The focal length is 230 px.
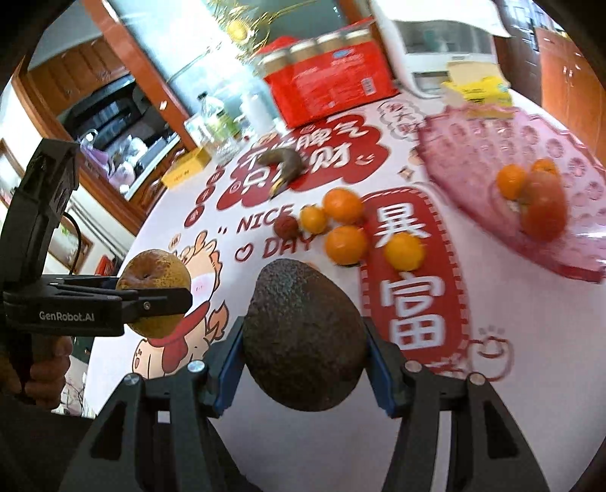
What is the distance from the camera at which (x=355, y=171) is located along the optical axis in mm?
307

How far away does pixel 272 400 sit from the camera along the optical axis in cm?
17.8

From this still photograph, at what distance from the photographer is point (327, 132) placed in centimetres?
41.9

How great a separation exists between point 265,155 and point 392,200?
270mm

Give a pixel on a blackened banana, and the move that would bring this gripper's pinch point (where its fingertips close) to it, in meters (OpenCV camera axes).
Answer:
(284, 162), offset (-0.033, -0.196, 0.222)

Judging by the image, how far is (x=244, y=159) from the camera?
1.650 ft

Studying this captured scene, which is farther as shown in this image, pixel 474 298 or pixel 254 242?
pixel 254 242

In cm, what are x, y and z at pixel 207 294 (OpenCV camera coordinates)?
(-12.7, 4.5, 28.6)

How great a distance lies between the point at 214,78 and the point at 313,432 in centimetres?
86.1

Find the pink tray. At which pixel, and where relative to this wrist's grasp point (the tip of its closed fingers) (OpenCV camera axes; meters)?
[473,182], offset (0.193, -0.127, 0.072)

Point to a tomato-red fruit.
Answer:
(543,212)

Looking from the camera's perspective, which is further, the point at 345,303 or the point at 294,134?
the point at 294,134

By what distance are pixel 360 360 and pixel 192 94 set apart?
33.99 inches

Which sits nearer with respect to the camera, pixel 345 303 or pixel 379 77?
pixel 345 303

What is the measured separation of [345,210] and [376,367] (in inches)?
6.85

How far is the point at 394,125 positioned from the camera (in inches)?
13.66

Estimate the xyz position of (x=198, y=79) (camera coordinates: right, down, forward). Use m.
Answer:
(-0.341, -0.589, 0.518)

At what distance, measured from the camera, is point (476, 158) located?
207 millimetres

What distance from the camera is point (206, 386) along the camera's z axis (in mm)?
68

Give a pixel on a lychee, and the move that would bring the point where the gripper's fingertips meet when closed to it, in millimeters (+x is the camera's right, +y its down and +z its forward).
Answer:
[286, 227], offset (-21, -75, 135)

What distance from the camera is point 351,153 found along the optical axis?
0.339 metres

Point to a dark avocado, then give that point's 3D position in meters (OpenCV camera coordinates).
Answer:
(303, 337), at (0.000, 0.030, 0.087)
